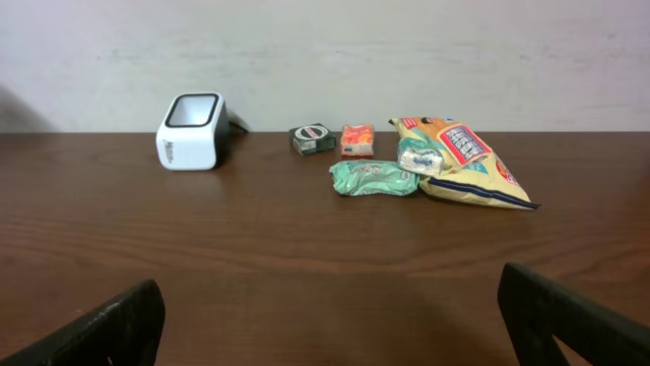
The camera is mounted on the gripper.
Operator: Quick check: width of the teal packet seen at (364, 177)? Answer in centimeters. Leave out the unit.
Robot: 4.1
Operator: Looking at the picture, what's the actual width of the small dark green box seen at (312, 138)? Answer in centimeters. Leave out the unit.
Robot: 6.9
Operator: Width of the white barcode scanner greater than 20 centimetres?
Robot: Nope
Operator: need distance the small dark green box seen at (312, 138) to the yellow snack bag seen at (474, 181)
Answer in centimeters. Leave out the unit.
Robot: 24.8
